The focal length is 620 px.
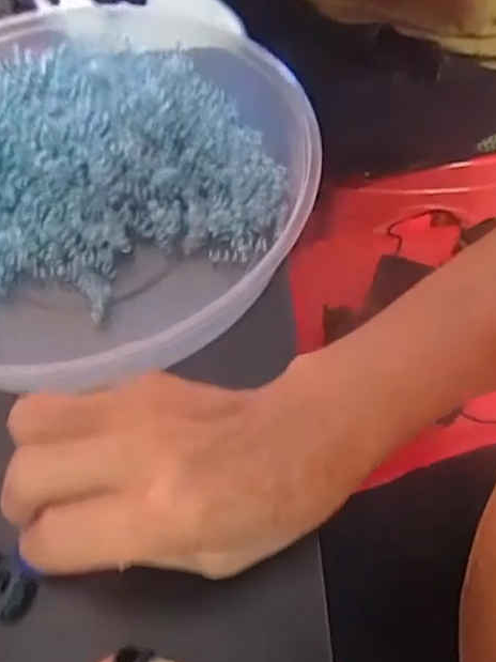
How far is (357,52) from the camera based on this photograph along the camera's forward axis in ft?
2.308

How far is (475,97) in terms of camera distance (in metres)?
0.748

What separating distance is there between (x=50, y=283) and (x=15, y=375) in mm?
82

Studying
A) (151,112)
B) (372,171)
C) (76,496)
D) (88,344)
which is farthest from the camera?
(372,171)

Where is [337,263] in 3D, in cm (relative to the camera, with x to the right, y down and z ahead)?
(9.8, -6.3, 70.1)

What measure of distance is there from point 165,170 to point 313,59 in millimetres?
448

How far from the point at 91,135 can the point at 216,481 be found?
0.217m

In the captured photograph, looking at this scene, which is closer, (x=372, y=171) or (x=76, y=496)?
(x=76, y=496)

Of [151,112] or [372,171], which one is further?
[372,171]

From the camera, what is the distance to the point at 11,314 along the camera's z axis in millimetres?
318

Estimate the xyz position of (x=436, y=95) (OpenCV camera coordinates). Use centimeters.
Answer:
(20.7, -24.1, 74.0)

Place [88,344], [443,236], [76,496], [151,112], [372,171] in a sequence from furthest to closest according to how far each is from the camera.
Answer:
[372,171]
[443,236]
[151,112]
[88,344]
[76,496]

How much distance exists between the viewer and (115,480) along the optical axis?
0.195 metres

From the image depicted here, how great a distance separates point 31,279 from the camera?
1.069ft

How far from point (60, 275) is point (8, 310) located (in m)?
0.030

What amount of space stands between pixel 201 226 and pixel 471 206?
0.626m

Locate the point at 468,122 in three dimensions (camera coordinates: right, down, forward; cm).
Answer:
(25.7, -22.6, 77.6)

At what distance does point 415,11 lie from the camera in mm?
659

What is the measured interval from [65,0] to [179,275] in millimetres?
411

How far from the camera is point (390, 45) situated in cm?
68.9

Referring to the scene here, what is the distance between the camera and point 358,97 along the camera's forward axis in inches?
29.37

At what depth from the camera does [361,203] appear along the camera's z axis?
860 millimetres
